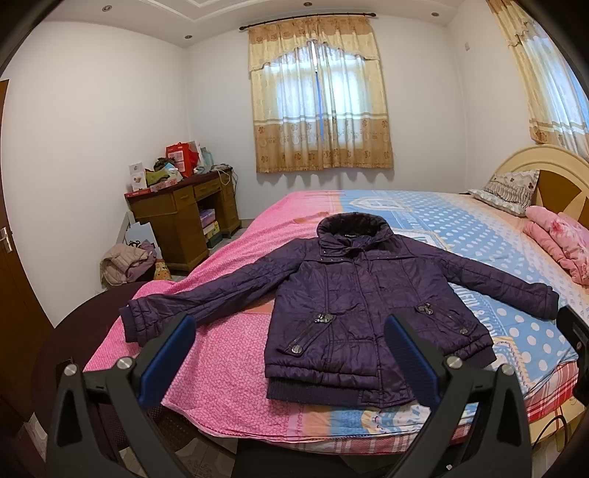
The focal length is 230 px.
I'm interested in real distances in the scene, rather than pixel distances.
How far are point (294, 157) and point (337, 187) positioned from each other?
57.3cm

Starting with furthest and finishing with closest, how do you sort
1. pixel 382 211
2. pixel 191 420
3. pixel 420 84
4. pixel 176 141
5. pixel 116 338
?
1. pixel 176 141
2. pixel 420 84
3. pixel 382 211
4. pixel 116 338
5. pixel 191 420

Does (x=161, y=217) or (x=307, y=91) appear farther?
(x=307, y=91)

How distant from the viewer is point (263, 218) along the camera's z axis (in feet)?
3.51

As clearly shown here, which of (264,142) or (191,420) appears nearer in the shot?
(191,420)

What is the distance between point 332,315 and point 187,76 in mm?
3226

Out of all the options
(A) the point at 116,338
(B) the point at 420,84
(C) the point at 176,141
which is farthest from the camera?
(C) the point at 176,141

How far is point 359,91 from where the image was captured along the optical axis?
1.82 m

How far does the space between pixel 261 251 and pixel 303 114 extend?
1973 millimetres

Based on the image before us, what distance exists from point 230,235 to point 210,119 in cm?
147.7

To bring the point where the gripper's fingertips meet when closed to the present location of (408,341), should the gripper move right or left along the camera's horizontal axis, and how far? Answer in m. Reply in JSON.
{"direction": "right", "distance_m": 0.054}

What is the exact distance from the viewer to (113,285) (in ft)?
4.45

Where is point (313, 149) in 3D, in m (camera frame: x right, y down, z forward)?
(0.257, -1.066, 2.184)

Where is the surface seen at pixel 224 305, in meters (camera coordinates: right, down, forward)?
(-0.135, 0.114, 0.451)

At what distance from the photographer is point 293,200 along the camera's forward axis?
1.35m

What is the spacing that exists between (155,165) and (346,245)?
214.1 centimetres

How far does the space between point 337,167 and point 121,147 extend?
2.15m

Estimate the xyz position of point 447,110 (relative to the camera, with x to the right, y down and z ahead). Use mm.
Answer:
(1760, -1566, 1651)

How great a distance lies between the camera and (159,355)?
0.245ft

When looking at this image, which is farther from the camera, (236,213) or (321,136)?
(236,213)

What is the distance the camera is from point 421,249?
59.5 cm

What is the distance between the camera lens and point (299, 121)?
2087 mm

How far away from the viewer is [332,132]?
2.06 meters

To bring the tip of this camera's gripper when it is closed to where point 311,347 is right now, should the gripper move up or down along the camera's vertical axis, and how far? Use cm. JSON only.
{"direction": "down", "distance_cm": 12.3}

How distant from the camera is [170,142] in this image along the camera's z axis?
2.10 metres

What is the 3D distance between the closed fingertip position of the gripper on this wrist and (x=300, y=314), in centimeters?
32.1

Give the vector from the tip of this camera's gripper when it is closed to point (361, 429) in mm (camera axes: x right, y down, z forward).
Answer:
(107, 226, 110)
